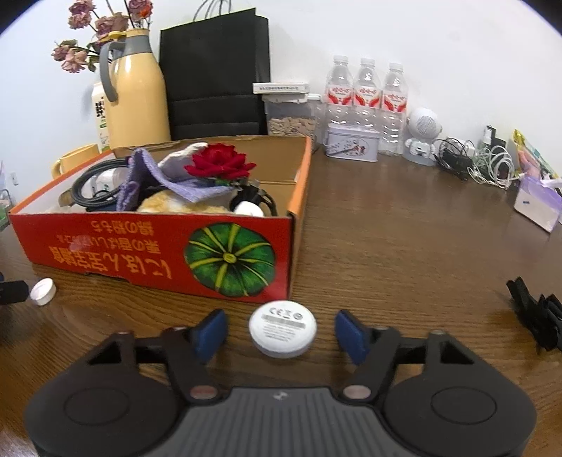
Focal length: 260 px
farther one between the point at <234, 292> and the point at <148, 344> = point at <234, 292>
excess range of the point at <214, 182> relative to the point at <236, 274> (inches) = 1.9
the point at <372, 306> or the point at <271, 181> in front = point at <372, 306>
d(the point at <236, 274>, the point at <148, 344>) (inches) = 3.4
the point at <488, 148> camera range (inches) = 17.7
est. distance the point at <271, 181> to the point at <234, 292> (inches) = 8.8
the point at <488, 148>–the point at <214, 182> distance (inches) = 25.2
